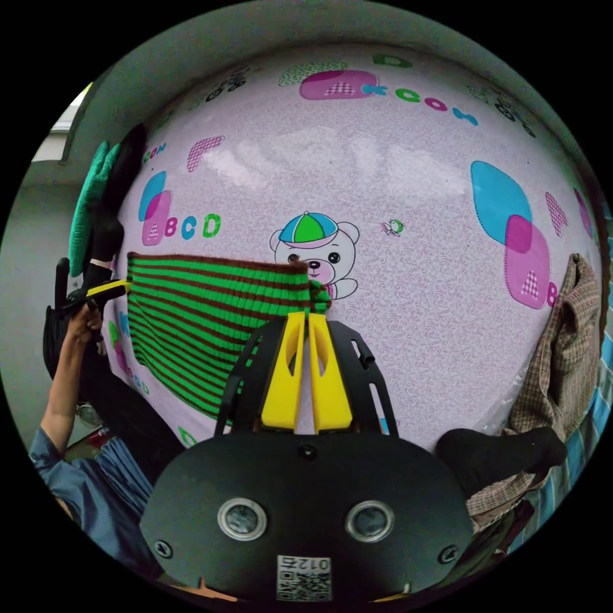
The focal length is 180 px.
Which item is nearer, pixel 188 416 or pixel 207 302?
pixel 207 302

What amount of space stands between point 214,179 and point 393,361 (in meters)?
0.330

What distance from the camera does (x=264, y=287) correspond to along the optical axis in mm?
189

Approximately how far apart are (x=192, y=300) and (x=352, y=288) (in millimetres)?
205

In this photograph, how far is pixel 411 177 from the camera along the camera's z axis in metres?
0.134

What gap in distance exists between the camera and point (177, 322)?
22.5cm

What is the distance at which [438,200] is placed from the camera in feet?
0.432

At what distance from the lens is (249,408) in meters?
0.061

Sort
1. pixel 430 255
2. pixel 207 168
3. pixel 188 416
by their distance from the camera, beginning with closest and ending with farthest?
pixel 430 255, pixel 207 168, pixel 188 416

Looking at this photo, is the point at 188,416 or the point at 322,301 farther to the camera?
the point at 188,416

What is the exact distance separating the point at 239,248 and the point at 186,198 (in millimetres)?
153

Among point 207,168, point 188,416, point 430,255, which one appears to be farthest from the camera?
point 188,416

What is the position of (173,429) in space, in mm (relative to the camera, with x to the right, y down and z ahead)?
(-362, 314, 337)

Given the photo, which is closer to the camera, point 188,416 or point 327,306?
point 327,306

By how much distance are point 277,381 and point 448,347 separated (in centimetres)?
18.1

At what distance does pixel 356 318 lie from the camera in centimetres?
17.5

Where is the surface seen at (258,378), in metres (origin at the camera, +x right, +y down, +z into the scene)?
(-0.021, 0.029, 0.074)

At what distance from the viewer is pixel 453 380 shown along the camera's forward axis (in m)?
0.156

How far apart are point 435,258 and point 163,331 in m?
0.386

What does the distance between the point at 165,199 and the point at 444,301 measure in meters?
0.450

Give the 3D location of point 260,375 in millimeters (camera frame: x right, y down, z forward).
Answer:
(-21, 28, 75)

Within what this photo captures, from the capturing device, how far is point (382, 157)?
0.452ft

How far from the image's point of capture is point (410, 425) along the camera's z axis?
17.7cm
